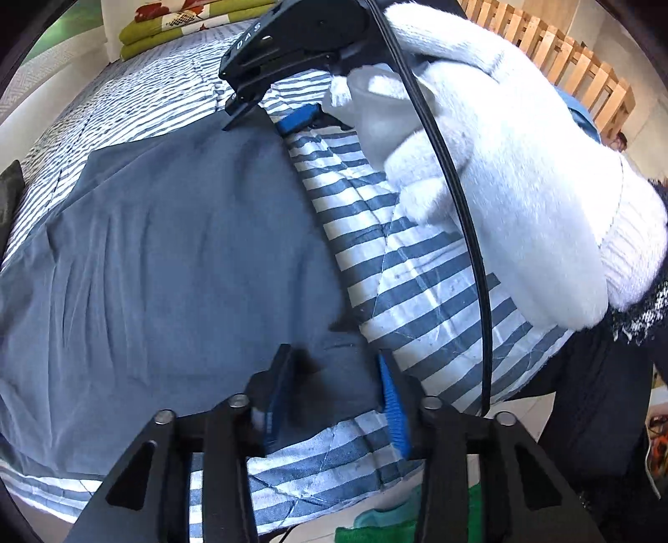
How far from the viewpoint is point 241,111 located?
0.155 metres

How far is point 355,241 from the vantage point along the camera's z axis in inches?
6.15

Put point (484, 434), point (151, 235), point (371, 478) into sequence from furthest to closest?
point (151, 235), point (371, 478), point (484, 434)

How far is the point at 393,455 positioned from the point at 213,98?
40.6 cm

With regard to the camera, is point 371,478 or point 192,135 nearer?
point 371,478

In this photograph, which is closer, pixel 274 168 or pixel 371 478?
pixel 371 478

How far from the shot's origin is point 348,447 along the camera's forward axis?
110 mm

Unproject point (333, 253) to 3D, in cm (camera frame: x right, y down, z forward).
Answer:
(-0.1, -1.7, 14.8)

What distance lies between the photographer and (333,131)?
0.199m

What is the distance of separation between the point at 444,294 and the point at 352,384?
0.077 metres

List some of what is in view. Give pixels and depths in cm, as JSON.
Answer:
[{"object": "striped quilt", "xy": [417, 267], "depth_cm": 15.0}]

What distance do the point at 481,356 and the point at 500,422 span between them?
0.078 meters

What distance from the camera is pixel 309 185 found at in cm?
17.4

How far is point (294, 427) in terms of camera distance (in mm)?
109

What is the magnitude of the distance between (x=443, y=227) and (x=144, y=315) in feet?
0.652

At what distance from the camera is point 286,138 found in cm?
19.4

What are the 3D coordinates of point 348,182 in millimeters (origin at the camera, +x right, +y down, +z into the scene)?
(10, -72, 176)

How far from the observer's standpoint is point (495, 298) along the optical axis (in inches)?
5.74
